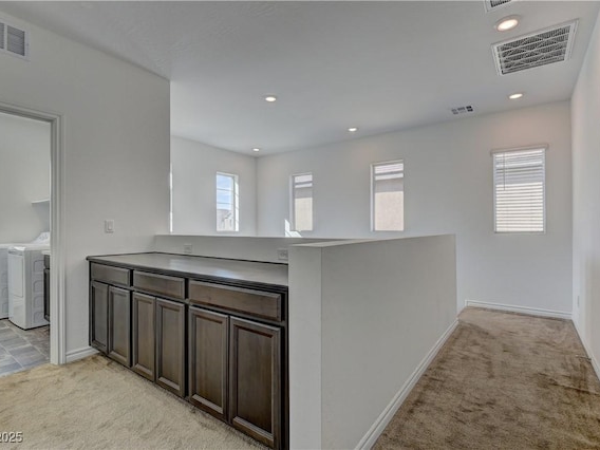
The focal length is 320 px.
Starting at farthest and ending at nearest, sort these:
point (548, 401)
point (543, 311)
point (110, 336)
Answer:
point (543, 311) > point (110, 336) > point (548, 401)

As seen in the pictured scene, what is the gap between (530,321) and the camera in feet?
13.1

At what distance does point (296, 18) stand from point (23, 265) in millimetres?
3885

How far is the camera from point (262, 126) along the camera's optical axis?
518 centimetres

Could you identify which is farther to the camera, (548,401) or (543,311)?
(543,311)

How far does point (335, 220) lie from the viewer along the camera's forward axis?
20.4ft

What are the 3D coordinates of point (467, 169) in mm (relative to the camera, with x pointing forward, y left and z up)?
(4776, -2536, 840)

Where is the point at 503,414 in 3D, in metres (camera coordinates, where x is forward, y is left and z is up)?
(2.00, -1.29, -1.20)

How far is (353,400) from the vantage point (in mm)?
1576

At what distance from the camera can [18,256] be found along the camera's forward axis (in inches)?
145

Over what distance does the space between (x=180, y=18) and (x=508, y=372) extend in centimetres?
389

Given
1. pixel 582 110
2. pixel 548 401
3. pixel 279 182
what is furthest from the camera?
pixel 279 182

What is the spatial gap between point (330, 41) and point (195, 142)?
3966 mm

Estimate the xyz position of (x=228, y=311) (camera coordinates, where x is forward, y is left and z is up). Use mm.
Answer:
(1771, 399, -482)

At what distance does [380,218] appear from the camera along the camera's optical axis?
5717 millimetres

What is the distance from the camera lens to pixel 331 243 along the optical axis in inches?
62.2

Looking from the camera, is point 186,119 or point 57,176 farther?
point 186,119

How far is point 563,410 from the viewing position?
2.04 metres

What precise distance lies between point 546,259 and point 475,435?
343 centimetres

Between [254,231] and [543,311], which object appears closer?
[543,311]

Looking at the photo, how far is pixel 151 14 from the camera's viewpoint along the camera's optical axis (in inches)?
96.3

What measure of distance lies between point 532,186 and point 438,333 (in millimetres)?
2781

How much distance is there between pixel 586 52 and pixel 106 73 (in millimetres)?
4505
